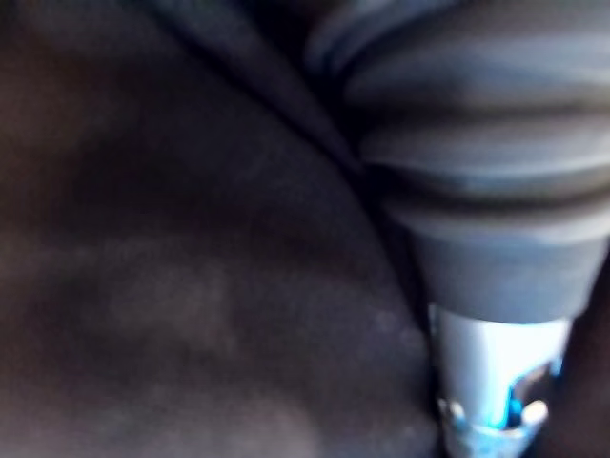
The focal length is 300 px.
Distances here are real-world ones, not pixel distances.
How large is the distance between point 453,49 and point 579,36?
28 millimetres

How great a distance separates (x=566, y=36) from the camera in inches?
2.60

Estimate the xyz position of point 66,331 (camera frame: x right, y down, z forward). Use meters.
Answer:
(-0.072, 0.025, 0.088)

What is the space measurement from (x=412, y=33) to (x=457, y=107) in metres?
0.022

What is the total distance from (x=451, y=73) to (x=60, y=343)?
135mm

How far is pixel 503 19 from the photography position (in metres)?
0.064

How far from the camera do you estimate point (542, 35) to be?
6.5 cm

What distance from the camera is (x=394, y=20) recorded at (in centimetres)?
7.9

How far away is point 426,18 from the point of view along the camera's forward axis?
0.072 m

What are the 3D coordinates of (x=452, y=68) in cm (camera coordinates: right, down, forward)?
(3.4, -4.3, 7.3)

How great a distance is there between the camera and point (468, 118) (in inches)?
3.10

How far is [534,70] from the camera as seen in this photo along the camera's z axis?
0.070 meters

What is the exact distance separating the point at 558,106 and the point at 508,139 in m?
0.014

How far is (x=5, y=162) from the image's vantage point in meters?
0.090

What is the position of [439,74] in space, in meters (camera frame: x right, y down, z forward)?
(0.032, -0.043, 0.076)

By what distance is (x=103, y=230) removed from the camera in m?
0.095
